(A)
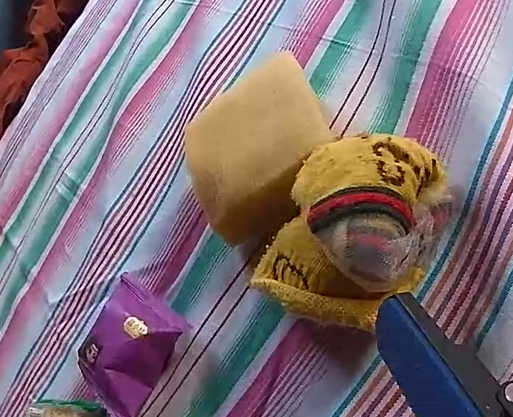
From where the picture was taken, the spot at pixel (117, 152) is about 28.7 centimetres away.
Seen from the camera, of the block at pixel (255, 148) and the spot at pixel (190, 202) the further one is the spot at pixel (190, 202).
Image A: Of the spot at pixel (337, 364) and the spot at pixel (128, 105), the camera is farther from the spot at pixel (128, 105).
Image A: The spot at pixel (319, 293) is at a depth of 15.0 centimetres.
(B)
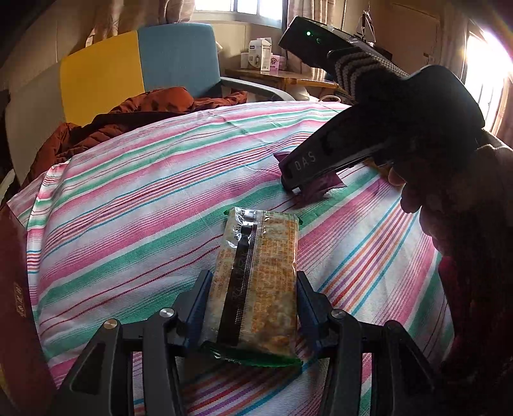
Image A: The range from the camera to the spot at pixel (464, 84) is 17.7 centimetres.
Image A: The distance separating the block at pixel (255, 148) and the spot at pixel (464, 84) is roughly 9.6 centimetres.
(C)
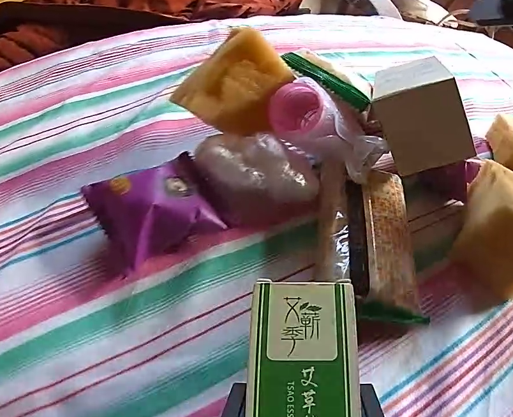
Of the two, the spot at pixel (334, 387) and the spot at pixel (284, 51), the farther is the spot at pixel (284, 51).
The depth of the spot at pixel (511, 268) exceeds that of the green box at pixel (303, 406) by 9.8 centimetres.
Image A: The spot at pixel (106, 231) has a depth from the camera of 27.1 centimetres.
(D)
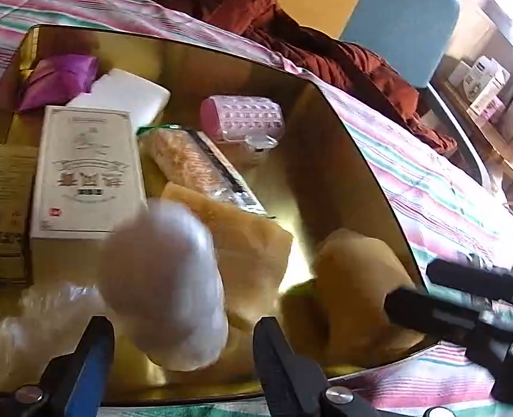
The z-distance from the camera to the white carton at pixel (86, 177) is 15.4 centimetres.
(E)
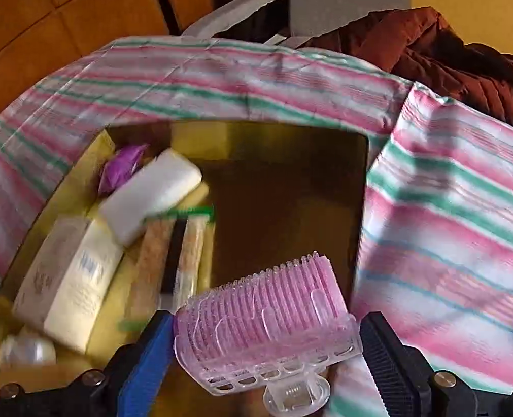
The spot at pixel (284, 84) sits 36.9 centimetres from the camera.
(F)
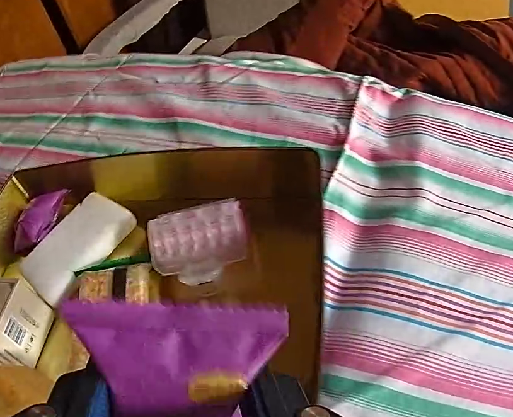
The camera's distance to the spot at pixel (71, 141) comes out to 41.1 centimetres.
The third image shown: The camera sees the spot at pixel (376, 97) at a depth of 21.0 centimetres.
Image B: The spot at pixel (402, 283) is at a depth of 12.1 centimetres.
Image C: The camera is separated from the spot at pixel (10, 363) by 14.6 centimetres.
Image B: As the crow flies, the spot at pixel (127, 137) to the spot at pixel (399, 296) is 42.3 centimetres.
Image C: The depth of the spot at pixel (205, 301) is 18.2 centimetres.
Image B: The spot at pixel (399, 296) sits 11.4 centimetres from the camera.
